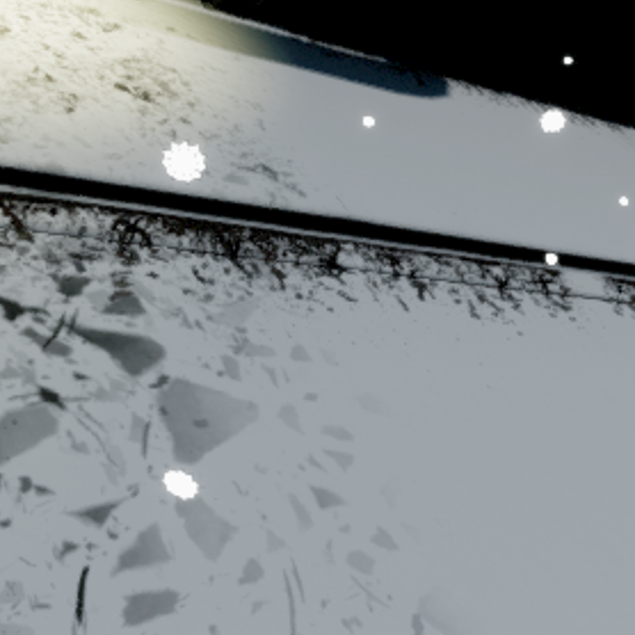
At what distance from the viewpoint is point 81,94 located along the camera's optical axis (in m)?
5.98

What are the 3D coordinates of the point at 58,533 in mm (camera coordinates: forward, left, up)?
(3377, 1218, -994)

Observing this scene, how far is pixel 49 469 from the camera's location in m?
3.60

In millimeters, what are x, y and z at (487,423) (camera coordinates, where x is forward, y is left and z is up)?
(5500, -1192, -736)

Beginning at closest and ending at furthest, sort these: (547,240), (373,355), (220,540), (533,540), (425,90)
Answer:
(220,540) < (533,540) < (373,355) < (547,240) < (425,90)

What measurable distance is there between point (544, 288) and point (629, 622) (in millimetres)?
3526

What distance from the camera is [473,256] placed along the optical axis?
731 cm

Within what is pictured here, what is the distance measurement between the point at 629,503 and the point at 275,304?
2.86 m

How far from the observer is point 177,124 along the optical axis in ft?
20.7

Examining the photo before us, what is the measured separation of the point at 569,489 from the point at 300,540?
7.45ft

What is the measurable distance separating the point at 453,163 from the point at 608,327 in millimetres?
2440

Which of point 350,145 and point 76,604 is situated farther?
point 350,145

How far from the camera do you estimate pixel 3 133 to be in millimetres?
5047

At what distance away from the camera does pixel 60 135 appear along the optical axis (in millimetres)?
5369

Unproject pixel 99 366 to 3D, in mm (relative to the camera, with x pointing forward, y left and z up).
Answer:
(4219, 1295, -277)

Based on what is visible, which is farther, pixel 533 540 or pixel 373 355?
pixel 373 355

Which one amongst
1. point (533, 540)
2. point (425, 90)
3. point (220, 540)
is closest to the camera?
point (220, 540)

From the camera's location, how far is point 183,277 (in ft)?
17.0

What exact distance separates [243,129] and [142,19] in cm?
229

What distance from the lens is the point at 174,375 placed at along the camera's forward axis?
175 inches

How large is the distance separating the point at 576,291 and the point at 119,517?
563 centimetres

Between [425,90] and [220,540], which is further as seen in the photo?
[425,90]

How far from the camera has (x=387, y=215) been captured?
6.65 meters
